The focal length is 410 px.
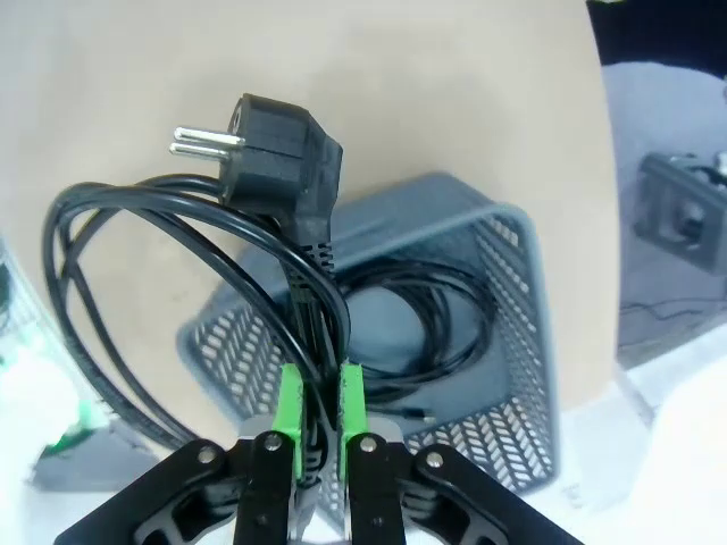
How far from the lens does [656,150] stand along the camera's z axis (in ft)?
3.892

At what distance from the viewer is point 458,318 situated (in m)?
0.395

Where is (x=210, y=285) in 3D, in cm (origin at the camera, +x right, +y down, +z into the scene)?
(-14.0, 0.5, 35.6)

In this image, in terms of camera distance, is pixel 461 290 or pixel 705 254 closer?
pixel 461 290

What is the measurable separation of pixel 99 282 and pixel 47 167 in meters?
0.124

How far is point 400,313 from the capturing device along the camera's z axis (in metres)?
0.388

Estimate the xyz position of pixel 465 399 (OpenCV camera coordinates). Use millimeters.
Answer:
(112, 134, 443)

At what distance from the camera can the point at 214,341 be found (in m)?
0.273

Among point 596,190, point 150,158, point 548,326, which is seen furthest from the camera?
point 596,190

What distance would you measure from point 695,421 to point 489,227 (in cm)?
65.6

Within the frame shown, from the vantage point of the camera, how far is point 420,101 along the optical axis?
0.297 metres

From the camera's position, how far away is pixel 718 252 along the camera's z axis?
1.026 metres

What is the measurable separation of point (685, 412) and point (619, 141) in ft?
3.270

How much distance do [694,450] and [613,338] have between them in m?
0.474

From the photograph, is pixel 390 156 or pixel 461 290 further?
pixel 461 290

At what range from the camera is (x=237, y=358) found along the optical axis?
0.973ft

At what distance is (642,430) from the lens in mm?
782

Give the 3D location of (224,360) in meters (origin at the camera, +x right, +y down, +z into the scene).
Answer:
(-0.100, 0.057, 0.278)

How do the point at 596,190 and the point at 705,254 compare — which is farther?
the point at 705,254

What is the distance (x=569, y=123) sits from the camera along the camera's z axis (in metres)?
0.311

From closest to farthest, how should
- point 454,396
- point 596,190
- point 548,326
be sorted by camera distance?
point 548,326, point 596,190, point 454,396

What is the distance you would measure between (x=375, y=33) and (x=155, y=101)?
181mm

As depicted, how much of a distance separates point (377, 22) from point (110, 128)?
0.233m
